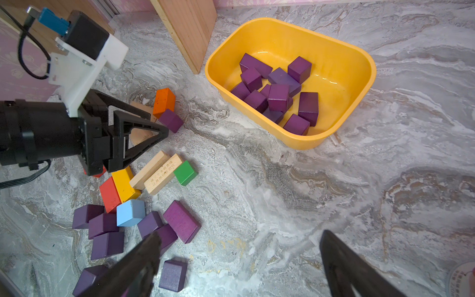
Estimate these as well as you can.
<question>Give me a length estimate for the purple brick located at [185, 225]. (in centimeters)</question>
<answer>6.1 cm.</answer>
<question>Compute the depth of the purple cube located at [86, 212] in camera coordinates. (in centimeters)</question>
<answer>28.6 cm.</answer>
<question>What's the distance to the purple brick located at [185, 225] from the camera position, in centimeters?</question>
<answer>25.3 cm.</answer>
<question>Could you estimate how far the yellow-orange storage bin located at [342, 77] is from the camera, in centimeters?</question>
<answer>27.8 cm.</answer>
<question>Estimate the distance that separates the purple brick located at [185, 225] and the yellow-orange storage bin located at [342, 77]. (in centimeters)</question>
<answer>33.5 cm.</answer>
